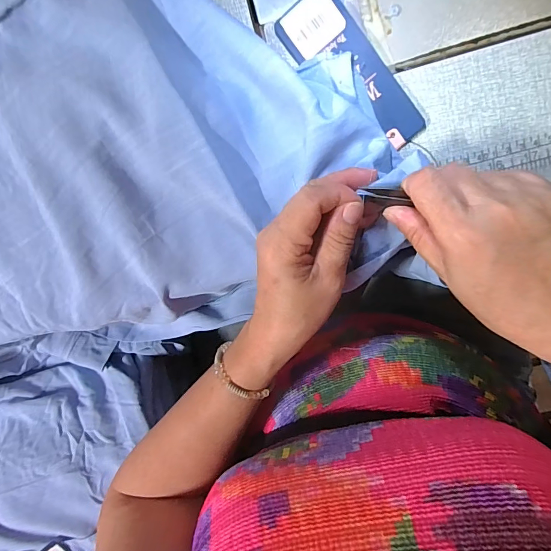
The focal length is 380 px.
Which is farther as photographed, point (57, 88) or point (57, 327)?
point (57, 327)

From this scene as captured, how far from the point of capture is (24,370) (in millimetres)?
429

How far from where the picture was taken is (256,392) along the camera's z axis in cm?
28.1

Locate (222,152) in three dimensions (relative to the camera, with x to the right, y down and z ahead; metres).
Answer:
(-0.035, -0.082, 0.265)

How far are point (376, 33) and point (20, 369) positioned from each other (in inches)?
18.48

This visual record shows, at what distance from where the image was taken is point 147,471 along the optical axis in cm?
30.2

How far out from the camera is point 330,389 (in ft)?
1.045

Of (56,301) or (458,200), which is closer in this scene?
(458,200)

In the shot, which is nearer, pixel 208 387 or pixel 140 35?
pixel 140 35

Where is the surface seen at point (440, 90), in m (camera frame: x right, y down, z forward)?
(0.118, -0.130, 0.272)

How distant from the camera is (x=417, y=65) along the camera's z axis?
0.905 feet

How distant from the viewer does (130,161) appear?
11.15 inches

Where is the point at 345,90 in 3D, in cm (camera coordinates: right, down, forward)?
(4.7, -12.1, 25.8)

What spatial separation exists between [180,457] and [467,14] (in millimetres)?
385

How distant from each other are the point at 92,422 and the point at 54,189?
9.78 inches

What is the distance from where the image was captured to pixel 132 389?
0.399 m

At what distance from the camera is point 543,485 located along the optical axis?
19.7 cm

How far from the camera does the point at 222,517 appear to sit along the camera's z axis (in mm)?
235

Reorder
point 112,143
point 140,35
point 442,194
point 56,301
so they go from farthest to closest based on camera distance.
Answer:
point 56,301
point 112,143
point 140,35
point 442,194

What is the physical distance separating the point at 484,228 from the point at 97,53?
0.862 ft

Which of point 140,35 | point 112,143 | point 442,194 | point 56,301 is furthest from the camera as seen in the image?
point 56,301

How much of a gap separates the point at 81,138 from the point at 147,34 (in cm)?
8.1

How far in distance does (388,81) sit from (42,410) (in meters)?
0.453
